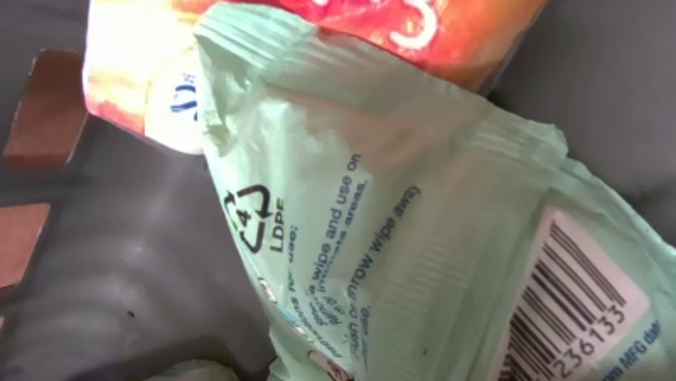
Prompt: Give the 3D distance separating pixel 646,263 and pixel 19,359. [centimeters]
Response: 15.3 centimetres.

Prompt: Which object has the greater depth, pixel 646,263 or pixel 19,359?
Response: Pixel 19,359.

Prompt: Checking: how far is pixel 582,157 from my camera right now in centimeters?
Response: 8.7 centimetres.

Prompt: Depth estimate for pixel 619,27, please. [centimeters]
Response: 8.2 centimetres.

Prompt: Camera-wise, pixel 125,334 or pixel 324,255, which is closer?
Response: Pixel 324,255.

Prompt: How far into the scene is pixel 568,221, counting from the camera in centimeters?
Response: 6.8 centimetres.

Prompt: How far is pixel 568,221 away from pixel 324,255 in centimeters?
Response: 3.3 centimetres.

